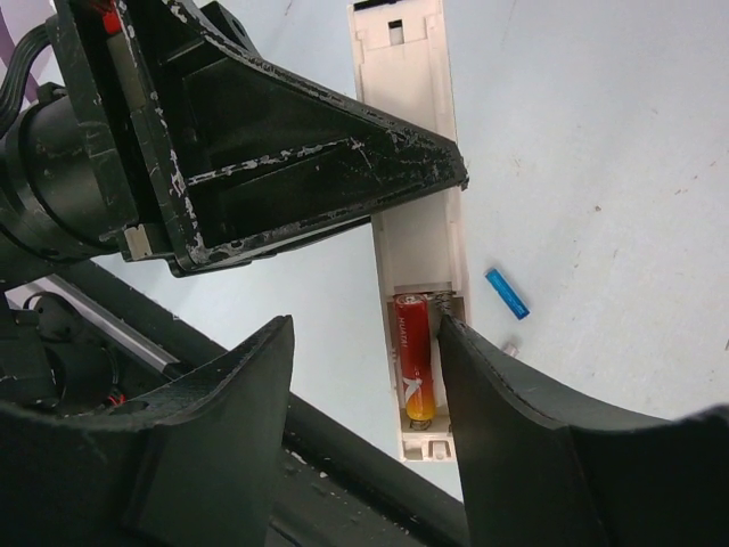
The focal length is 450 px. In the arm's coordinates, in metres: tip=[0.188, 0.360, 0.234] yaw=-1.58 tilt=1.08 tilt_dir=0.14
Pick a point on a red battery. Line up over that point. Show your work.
Red battery: at (411, 307)
Going straight down, the gripper lands at: (440, 342)
Offset right in the image: about 0.016 m (as if seen from straight overhead; perspective puts the point's pixel left of the landing spot)
Offset up in the image: about 0.006 m
Image right, in the arm's axes = (cos(yaw), sin(yaw)) = (cos(-1.58), sin(-1.58)) = (-0.009, -1.000)
Image up, in the arm's axes = (-sin(yaw), cos(yaw)) = (1.000, -0.009)
Move = offset right * image right + offset up * image up = 0.016 * (-0.009, -1.000) + 0.006 * (1.000, -0.009) = (0.006, -0.016) m
New position = tip + move = (0.188, 0.360) + (0.006, -0.016) = (0.194, 0.344) m
Length of the move = sqrt(0.006^2 + (-0.016)^2) = 0.017 m
Lined up to begin with (within 0.02 m)? 0.017 < 0.02, so yes
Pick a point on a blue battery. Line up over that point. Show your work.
Blue battery: at (499, 284)
Going straight down, the gripper lands at: (440, 342)
Offset right in the image: about 0.048 m
Offset up in the image: about 0.044 m
Image right, in the arm's axes = (cos(yaw), sin(yaw)) = (cos(-1.58), sin(-1.58)) = (-0.009, -1.000)
Image up, in the arm's axes = (-sin(yaw), cos(yaw)) = (1.000, -0.009)
Move = offset right * image right + offset up * image up = 0.048 * (-0.009, -1.000) + 0.044 * (1.000, -0.009) = (0.044, -0.048) m
New position = tip + move = (0.188, 0.360) + (0.044, -0.048) = (0.232, 0.312) m
Length of the move = sqrt(0.044^2 + (-0.048)^2) = 0.065 m
Lined up to begin with (within 0.02 m)? 0.065 >= 0.02, so no
